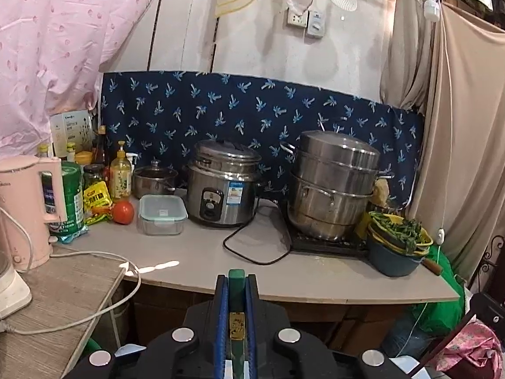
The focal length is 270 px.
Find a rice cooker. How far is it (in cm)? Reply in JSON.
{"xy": [224, 175], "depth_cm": 83.3}
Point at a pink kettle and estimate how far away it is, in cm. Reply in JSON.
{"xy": [16, 177], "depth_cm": 41.7}
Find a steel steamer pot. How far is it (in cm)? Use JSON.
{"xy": [334, 171], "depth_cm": 74.6}
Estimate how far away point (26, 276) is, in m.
0.461
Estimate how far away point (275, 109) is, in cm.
101.3
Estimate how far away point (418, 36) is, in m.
0.830
